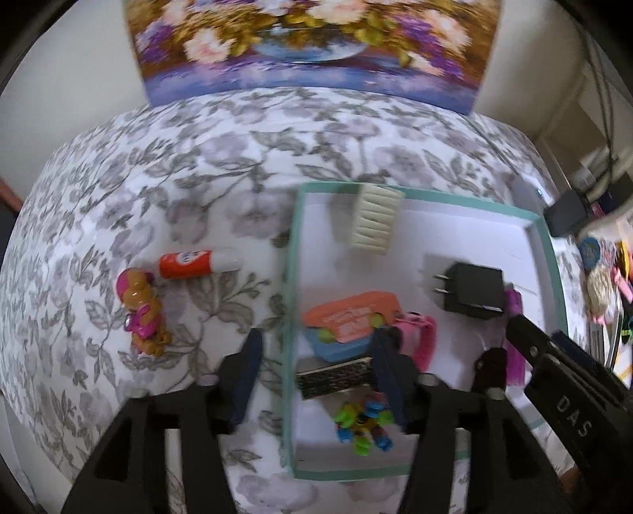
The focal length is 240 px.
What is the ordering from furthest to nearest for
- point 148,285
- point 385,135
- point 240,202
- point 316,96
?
point 316,96, point 385,135, point 240,202, point 148,285

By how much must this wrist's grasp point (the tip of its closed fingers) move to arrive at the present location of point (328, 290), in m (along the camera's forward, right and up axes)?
(0.064, 0.011, 0.020)

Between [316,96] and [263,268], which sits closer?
[263,268]

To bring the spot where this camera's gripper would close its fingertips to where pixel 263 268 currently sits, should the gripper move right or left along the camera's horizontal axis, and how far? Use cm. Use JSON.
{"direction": "left", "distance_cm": 4.4}

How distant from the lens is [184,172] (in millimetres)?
237

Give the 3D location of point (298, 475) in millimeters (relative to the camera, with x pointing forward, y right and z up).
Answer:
(124, -11, -141)

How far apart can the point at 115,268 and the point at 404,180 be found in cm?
33.4

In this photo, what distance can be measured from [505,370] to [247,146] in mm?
337

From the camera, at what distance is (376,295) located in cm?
17.1

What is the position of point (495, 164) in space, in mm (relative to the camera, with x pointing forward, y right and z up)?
(255, 261, 156)

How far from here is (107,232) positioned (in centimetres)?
21.8

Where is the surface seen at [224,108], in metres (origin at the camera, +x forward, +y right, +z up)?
(0.286, -0.137, 0.245)

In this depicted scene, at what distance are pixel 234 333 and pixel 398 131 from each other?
11.62 inches

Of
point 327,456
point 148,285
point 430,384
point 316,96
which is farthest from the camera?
point 316,96

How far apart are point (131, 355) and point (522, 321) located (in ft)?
1.058

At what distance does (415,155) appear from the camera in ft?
0.822

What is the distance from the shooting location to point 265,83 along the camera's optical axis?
299 mm

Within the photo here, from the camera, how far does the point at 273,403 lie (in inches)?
6.58

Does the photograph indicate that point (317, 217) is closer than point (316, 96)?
Yes

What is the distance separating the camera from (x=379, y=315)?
0.167 meters

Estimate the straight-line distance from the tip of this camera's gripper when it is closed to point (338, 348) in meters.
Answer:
0.039

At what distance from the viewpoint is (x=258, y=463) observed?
14.8 centimetres

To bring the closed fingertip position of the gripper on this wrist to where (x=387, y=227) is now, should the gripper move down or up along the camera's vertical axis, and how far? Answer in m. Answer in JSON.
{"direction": "up", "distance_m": 0.067}

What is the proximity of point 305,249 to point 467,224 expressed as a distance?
0.173 m

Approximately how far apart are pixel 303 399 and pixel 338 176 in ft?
0.685

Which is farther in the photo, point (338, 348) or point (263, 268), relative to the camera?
point (263, 268)

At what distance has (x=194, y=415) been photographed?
0.055m
